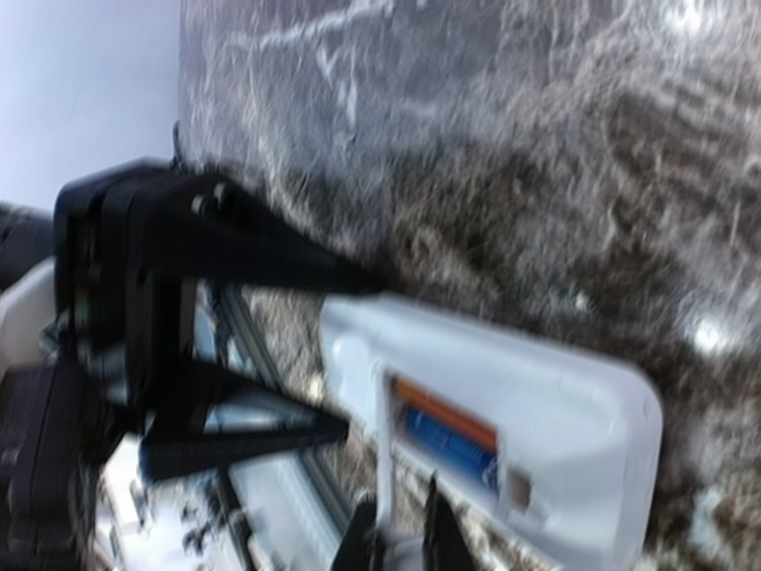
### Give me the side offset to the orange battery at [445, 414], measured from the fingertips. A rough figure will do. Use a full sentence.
The left/right displacement of the orange battery at [445, 414] relative to the tool tip is 1 centimeter to the right.

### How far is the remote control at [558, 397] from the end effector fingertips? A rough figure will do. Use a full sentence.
Measured at the fingertips, my distance to the remote control at [558, 397] is 4 centimeters.

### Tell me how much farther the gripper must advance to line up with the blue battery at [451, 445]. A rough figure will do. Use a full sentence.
Depth-wise, along the approach, the blue battery at [451, 445] lies in front of the fingers by 2 centimeters.

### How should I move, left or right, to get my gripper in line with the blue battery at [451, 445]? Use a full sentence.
In this image, the blue battery at [451, 445] sits on the gripper's right.

